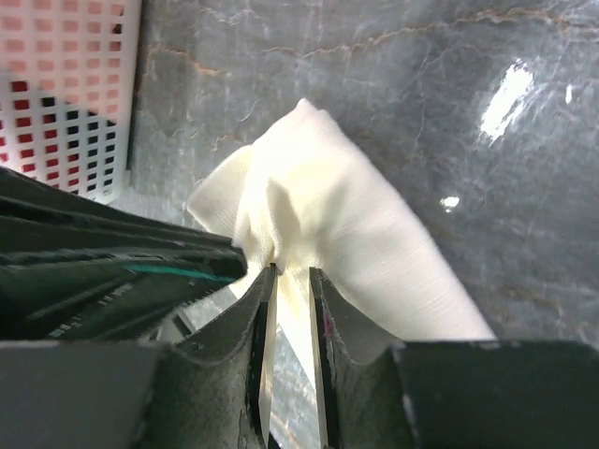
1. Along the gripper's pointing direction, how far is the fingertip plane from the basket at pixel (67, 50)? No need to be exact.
approx. 13 cm
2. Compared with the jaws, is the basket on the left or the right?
left
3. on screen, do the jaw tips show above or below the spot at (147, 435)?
above
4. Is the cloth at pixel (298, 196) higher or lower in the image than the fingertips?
higher
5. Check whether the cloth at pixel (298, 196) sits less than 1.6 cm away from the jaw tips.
no
